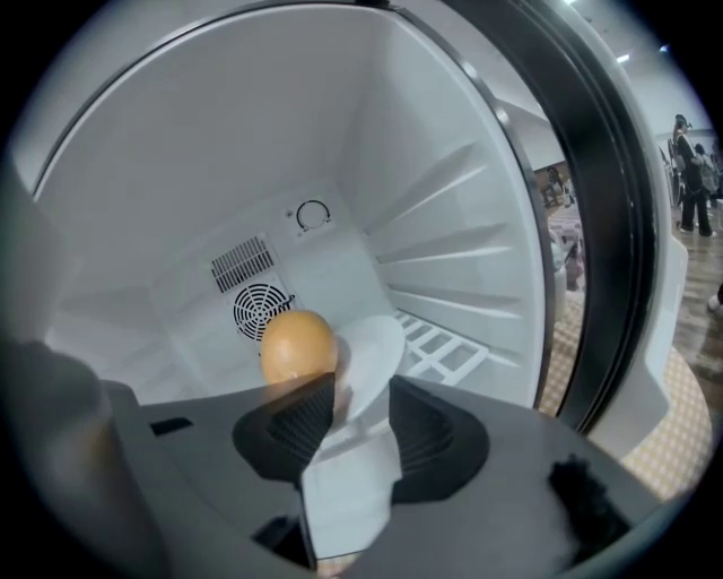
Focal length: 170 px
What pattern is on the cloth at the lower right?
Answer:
A checked pattern
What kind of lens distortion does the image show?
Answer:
Wide-angle fisheye distortion
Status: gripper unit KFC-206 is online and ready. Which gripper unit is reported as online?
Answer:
The gripper unit reported as online is KFC-206.
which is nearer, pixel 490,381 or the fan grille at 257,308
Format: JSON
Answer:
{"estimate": "pixel 490,381"}
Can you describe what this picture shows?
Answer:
A gripper reaches into an open white compartment, like a small fridge, holding a round orange object and a white plate, with people in the background at the right.
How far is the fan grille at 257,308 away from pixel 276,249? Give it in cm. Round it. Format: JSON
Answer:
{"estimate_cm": 8}
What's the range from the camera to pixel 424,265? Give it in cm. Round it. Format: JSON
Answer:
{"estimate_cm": 14}
